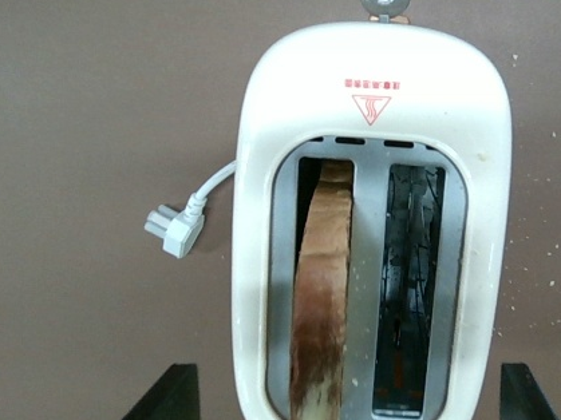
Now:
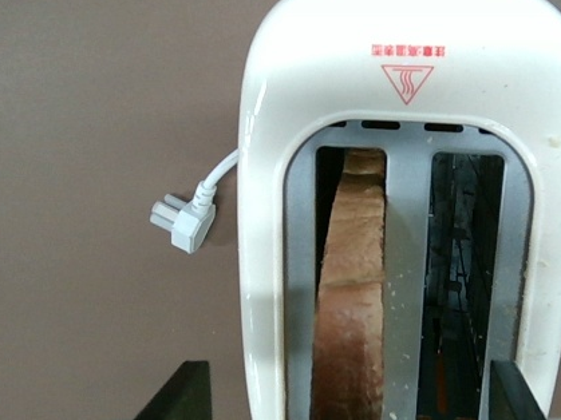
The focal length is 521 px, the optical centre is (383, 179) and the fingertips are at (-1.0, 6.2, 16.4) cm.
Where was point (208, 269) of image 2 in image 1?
[194, 274]
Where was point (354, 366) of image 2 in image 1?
[324, 311]
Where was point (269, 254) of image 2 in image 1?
[258, 248]
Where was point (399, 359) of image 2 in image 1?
[361, 332]
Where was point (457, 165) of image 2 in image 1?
[415, 181]
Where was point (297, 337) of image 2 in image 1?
[278, 330]
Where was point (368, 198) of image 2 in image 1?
[339, 198]
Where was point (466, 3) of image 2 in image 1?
[416, 50]
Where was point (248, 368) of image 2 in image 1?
[235, 356]
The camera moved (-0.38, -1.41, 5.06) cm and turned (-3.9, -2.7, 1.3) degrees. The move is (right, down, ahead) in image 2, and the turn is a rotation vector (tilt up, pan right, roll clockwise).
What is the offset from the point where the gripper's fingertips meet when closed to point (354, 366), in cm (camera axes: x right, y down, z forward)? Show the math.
In image 1: (324, 311)
Lens distortion: small
Corrected for the turn = (324, 311) rotated by (3.9, 2.7, -1.3) degrees = (352, 274)
Parallax in y = 274 - 366 = -92 px
Pixels from centre = 274 - 179 = 95 px
Depth = (focal length * move down - pixels from centre * move ahead) / parallax = (521 * (-1.41) - 95 * 5.06) / (-92) = (-734.61 - 480.7) / (-92) = -1215.31 / (-92) = 13.2 cm
Right of the camera = (x - centre x) * depth / focal length = (354 - 383) * 13.2 / 521 = -0.7 cm
Down from the camera = (y - centre y) * depth / focal length = (366 - 179) * 13.2 / 521 = 4.7 cm
Offset = (right, down, depth) - fingertips = (-0.7, 4.7, 13.2) - (-1.0, 6.2, 16.4) = (0.3, -1.5, -3.2) cm
Between the fingers? maybe
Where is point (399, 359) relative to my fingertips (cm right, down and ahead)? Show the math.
In image 1: (361, 332)
Lens distortion: small
Corrected for the turn = (361, 332) rotated by (3.9, 2.7, -1.3) degrees = (389, 294)
Parallax in y = 294 - 359 = -65 px
Pixels from centre = 294 - 179 = 115 px
Depth = (focal length * move down - pixels from centre * move ahead) / parallax = (521 * (-1.41) - 115 * 5.06) / (-65) = (-734.61 - 581.9) / (-65) = -1316.51 / (-65) = 20.3 cm
Right of the camera = (x - centre x) * depth / focal length = (399 - 383) * 20.3 / 521 = 0.6 cm
Down from the camera = (y - centre y) * depth / focal length = (359 - 179) * 20.3 / 521 = 7.0 cm
Offset = (right, down, depth) - fingertips = (0.6, 7.0, 20.3) - (-1.0, 6.2, 16.4) = (1.6, 0.8, 3.9) cm
Between the fingers? no
